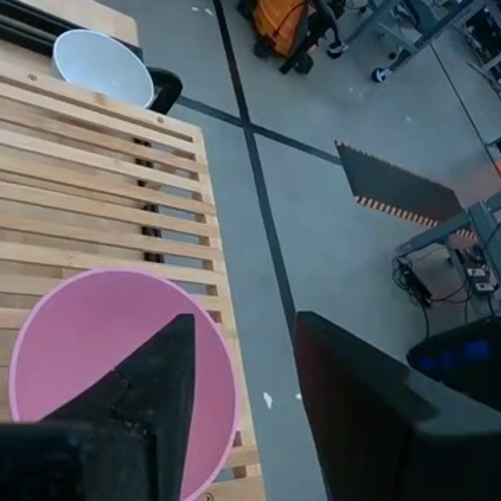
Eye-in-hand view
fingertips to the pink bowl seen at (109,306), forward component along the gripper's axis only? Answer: roughly 17.6 centimetres
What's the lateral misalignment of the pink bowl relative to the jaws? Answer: left: 7.2 centimetres
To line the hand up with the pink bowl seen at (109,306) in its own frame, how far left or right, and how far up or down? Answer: left: 7.2 centimetres / down: 8.5 centimetres
